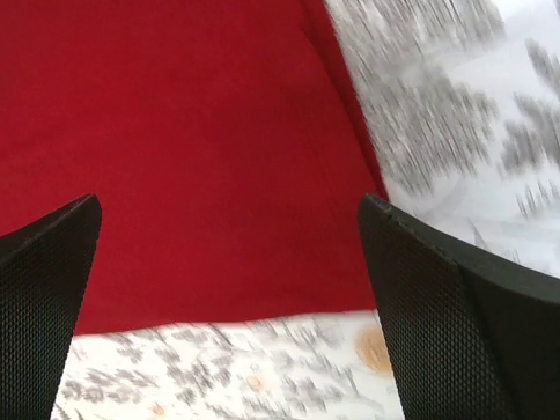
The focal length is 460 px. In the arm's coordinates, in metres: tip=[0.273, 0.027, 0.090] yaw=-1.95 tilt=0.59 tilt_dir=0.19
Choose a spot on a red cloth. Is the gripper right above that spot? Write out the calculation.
Red cloth: at (109, 31)
Going straight down, the gripper lands at: (284, 129)
Gap right in the picture ≈ -0.091 m
Gap up in the picture ≈ 0.042 m
Picture right, in the arm's axes = (cos(yaw), sin(yaw)) = (cos(-1.95), sin(-1.95)) = (-0.370, -0.929)
Picture up, in the arm's axes = (-sin(yaw), cos(yaw)) = (0.929, -0.370)
Move = gap right * picture right + gap up * picture up = -0.091 * (-0.370, -0.929) + 0.042 * (0.929, -0.370) = (0.073, 0.069) m
Target = tip + move = (0.273, 0.027) + (0.073, 0.069) = (0.346, 0.096) m
Length of the move = sqrt(0.073^2 + 0.069^2) = 0.100 m
Lined up (within 0.02 m)? 0.100 >= 0.02, so no
